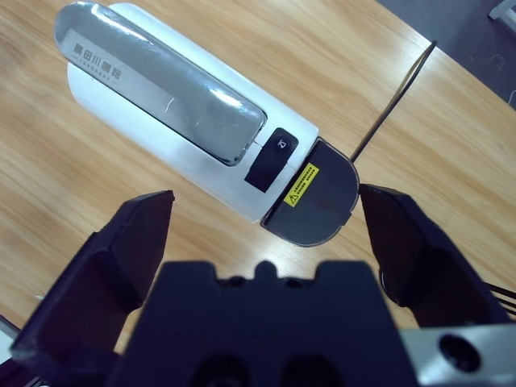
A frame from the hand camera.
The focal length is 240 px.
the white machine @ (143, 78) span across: 9.2 cm
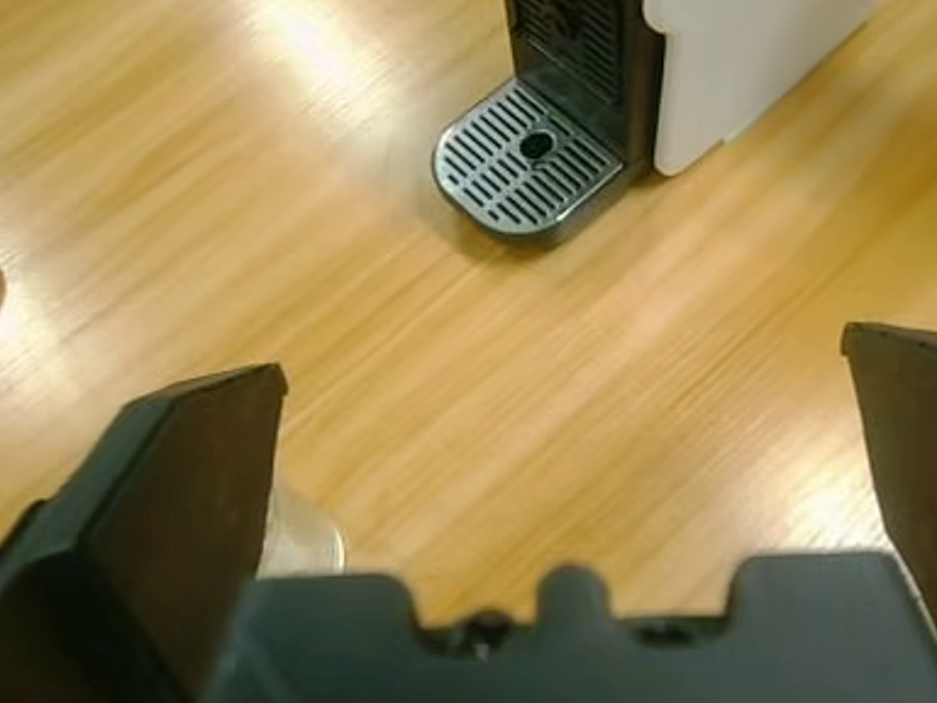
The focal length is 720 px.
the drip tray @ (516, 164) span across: 8.6 cm
